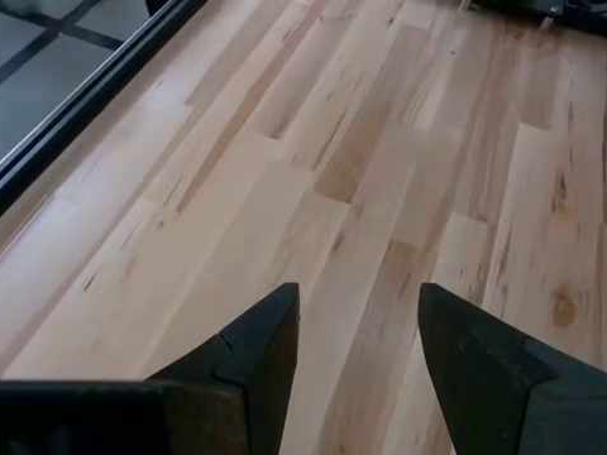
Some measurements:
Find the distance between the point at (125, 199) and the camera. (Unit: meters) Roughly 0.38 m
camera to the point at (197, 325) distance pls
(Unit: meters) Roughly 0.32 m
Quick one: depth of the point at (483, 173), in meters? Roughly 0.39 m
